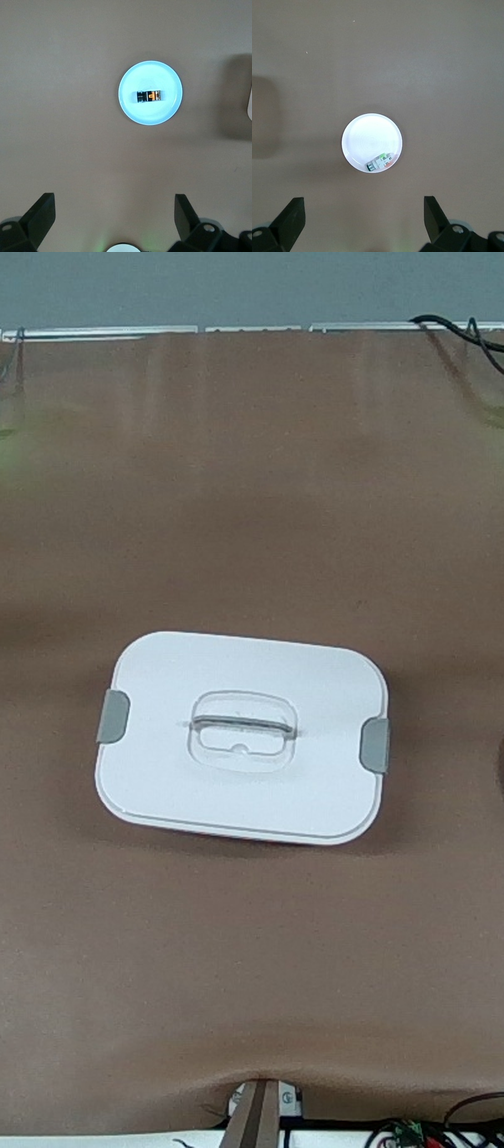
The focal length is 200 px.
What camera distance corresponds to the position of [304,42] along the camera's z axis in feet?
1.97

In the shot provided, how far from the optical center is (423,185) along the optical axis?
25.72 inches

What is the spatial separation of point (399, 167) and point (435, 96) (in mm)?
248

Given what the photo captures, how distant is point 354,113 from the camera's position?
62.6 centimetres

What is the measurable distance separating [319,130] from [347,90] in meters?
0.15

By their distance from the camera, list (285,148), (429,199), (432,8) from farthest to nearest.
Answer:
(285,148) → (432,8) → (429,199)

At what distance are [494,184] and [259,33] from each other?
0.86m

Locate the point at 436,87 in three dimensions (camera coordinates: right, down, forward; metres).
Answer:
(0.176, -0.116, 0.618)

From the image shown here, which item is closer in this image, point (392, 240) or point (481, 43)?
point (481, 43)

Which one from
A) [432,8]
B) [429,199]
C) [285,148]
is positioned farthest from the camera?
[285,148]

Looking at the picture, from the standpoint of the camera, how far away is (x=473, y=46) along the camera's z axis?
0.60m

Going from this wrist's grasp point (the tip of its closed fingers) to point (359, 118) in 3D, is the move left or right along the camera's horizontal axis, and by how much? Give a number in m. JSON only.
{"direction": "left", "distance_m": 0.045}

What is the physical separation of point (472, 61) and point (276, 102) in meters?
0.61

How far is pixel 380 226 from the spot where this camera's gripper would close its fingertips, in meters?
0.57

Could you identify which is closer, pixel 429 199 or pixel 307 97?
pixel 429 199

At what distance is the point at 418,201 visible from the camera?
66.0cm

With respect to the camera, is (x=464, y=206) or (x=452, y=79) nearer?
(x=452, y=79)

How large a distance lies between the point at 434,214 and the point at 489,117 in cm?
60.1

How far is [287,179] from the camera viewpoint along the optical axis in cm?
65.0

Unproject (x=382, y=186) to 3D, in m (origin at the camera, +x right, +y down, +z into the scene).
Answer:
(0.014, 0.195, 0.654)

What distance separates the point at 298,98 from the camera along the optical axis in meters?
0.62

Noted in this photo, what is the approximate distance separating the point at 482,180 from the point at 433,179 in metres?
0.16

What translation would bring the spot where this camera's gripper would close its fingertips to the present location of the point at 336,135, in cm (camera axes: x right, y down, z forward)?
(-11.7, -3.2, 47.1)

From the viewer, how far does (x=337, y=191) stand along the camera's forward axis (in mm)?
655

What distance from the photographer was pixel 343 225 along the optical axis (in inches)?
26.33

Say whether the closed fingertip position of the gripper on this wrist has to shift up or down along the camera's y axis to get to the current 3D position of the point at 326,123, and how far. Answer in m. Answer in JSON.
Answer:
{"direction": "up", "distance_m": 0.069}

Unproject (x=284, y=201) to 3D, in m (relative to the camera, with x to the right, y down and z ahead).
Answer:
(-0.307, 0.248, 0.659)
